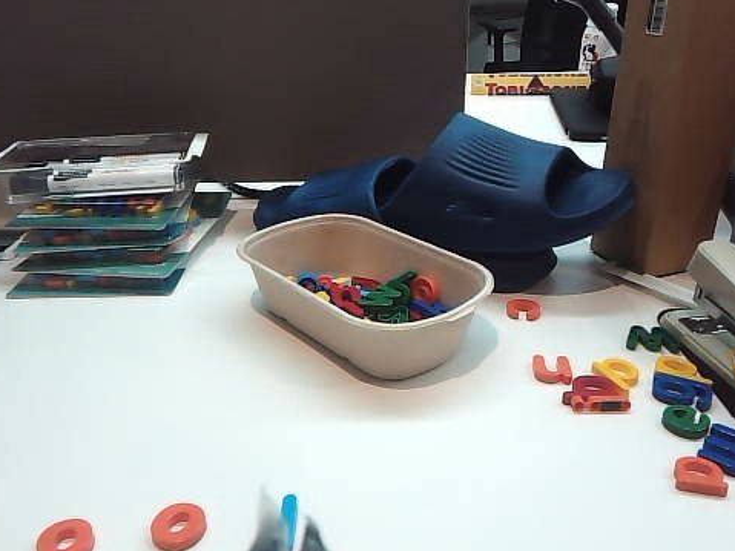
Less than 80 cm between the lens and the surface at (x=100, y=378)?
yes
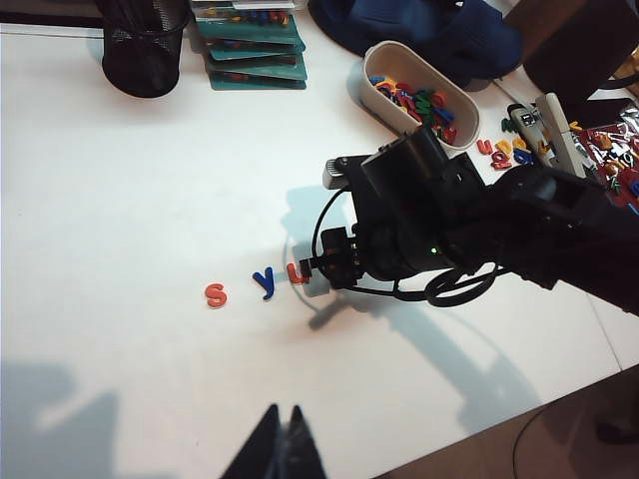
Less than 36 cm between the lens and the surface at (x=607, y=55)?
no
